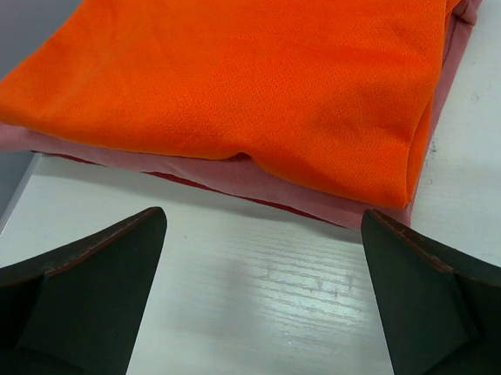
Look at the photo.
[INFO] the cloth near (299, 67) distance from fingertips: 0.07 meters
